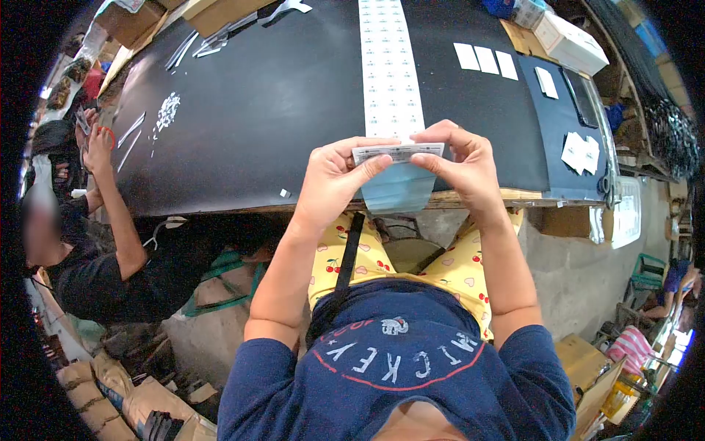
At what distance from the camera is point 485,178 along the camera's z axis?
214 millimetres

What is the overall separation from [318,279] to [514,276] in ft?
1.158

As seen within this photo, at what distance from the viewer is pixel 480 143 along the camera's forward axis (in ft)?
0.695

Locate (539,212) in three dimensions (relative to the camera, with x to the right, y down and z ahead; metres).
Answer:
(0.998, -0.030, 1.007)

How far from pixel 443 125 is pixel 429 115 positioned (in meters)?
0.128

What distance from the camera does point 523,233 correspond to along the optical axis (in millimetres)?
1066

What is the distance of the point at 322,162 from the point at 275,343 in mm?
230

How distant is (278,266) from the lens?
259 millimetres

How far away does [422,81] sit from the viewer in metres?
0.337

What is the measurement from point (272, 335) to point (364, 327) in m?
0.138

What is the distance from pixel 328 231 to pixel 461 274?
0.286 meters

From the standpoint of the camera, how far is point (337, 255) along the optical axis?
437 mm

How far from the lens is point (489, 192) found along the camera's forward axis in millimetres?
215

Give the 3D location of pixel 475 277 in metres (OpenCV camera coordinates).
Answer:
(0.218, 0.117, 0.398)

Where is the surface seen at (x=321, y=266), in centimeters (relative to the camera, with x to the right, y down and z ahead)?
(-8.7, 9.8, 44.1)

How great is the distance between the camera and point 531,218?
102.5cm

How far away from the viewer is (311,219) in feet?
0.747
